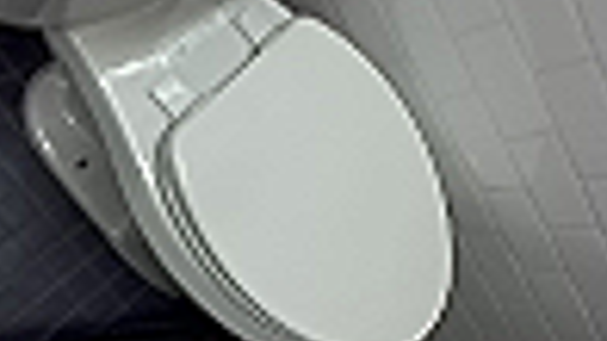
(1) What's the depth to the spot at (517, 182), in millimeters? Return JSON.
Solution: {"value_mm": 758}
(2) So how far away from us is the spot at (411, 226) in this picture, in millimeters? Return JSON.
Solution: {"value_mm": 753}
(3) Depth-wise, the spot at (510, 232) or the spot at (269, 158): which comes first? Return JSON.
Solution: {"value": "spot at (269, 158)"}
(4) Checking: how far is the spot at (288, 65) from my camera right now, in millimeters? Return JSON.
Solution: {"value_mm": 675}
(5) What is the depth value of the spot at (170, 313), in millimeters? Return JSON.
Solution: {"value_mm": 1027}
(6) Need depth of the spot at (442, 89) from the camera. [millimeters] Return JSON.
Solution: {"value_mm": 752}
